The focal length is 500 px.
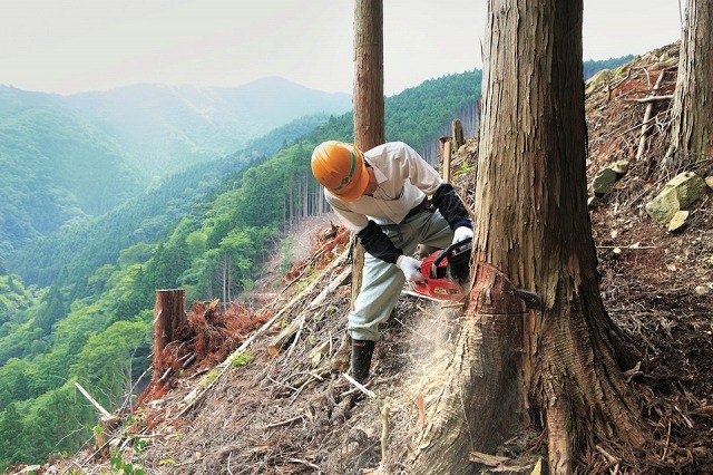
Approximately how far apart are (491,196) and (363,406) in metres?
1.73

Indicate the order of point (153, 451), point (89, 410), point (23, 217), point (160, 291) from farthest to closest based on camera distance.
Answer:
point (23, 217)
point (89, 410)
point (160, 291)
point (153, 451)

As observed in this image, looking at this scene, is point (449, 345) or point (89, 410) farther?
point (89, 410)

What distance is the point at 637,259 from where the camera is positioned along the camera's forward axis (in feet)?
10.9

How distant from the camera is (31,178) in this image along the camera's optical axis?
235ft

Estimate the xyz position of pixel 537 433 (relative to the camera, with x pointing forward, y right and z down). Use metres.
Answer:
(1.86, 0.68, 0.73)

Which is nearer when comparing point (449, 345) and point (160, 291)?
point (449, 345)

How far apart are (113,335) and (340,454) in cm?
2204

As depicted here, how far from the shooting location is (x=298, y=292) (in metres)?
6.17

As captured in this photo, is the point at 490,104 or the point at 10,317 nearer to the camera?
the point at 490,104

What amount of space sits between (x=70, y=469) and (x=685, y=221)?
5.79 meters

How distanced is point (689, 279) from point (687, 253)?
308mm

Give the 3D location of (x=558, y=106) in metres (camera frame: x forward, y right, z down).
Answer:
(1.84, 0.75, -0.48)

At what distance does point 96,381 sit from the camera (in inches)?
773

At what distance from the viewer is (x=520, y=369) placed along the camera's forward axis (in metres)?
1.92

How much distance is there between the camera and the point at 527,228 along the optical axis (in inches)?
73.9

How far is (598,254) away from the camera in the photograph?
3.57 m

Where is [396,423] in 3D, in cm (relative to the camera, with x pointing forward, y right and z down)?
(238, 19, 89)

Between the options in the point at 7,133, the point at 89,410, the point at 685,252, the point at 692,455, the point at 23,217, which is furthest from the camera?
the point at 7,133

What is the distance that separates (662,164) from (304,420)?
3358mm

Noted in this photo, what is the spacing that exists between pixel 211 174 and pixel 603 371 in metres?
52.4

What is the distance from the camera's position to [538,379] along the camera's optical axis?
1.88 metres

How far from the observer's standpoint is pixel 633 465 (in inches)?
66.9
